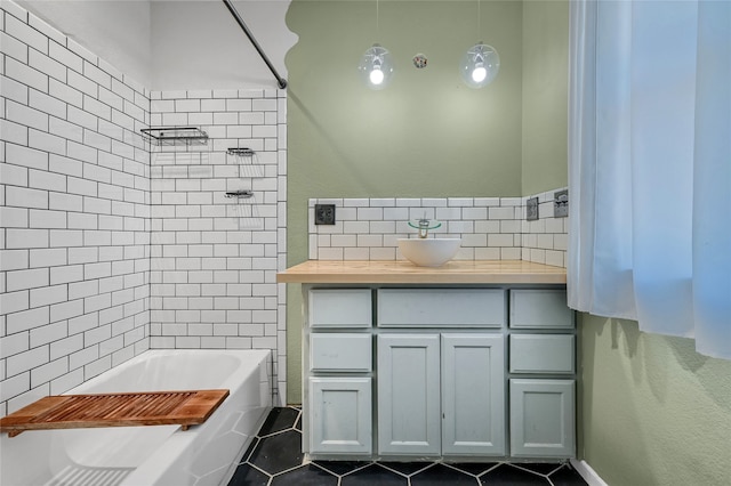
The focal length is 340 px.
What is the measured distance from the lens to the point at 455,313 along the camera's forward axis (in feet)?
4.92

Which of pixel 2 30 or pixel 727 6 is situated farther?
pixel 2 30

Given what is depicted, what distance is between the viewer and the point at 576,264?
51.1 inches

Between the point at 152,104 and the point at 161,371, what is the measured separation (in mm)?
1678

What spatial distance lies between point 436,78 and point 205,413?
2.16 metres

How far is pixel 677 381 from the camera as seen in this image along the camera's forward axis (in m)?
1.02

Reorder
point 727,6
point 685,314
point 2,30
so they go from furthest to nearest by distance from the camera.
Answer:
point 2,30 > point 685,314 > point 727,6

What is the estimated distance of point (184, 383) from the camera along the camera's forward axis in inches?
79.0

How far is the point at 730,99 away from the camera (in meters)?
0.69

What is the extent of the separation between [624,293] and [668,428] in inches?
17.4

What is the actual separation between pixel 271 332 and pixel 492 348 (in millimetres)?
1360

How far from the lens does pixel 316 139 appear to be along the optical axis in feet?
7.06

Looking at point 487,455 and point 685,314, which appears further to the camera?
point 487,455

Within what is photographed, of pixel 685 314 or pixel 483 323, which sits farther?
pixel 483 323

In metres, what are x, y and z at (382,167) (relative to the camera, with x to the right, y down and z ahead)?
(0.11, -0.48, 2.14)

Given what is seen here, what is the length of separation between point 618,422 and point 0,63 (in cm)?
273

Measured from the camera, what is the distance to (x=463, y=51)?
2123mm

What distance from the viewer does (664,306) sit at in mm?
887

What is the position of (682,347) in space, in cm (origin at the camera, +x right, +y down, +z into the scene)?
(94, 31, 100)

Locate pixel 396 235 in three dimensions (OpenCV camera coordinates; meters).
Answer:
(0.20, -0.05, 2.13)

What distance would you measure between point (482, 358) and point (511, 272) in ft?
1.34

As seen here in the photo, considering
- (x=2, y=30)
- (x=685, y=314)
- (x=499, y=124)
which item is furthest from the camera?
(x=499, y=124)

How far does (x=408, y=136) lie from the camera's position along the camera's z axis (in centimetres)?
213
